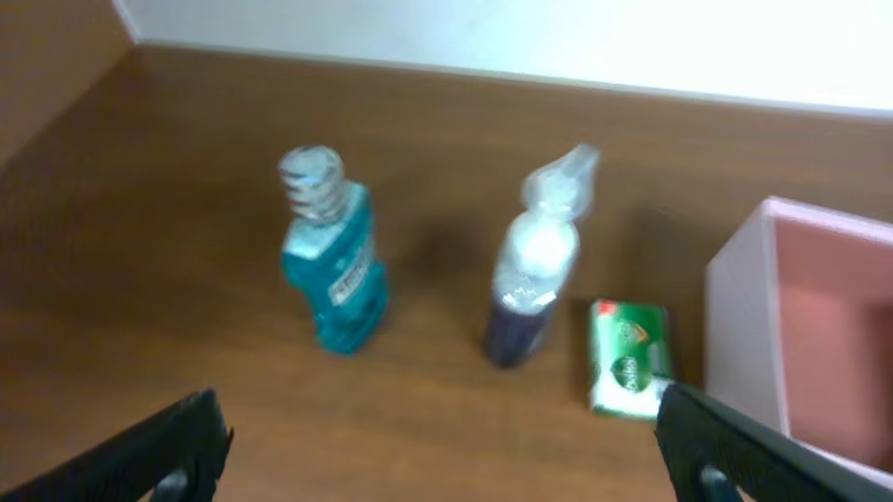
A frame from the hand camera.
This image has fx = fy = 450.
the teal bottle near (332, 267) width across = 6.0cm
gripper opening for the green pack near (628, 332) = 5.8cm
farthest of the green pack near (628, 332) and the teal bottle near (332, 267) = the green pack
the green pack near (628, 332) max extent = 8.7cm
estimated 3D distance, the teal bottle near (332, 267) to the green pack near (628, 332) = 22.7cm
